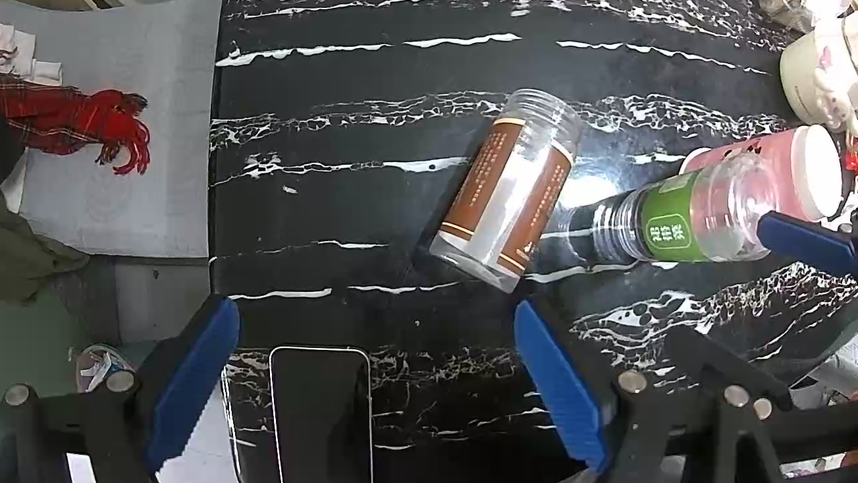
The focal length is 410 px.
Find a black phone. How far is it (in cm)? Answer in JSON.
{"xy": [326, 426], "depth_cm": 26.1}
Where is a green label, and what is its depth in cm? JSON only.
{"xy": [681, 220], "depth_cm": 19.0}
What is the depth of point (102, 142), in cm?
61.7
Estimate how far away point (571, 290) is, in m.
0.273
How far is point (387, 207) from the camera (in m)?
0.291
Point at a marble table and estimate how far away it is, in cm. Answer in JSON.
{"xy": [353, 90], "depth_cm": 30.8}
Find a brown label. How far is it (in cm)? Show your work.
Position in the image: (486, 180)
Opposite edges: (454, 235), (512, 118)
Size in pixels = √((512 − 454)² + (235 − 118)²) = 131 px
True size ≈ 8.1 cm
Depth = focal length × true size ÷ size in pixels = 410 × 8.1 ÷ 131 = 25.4 cm
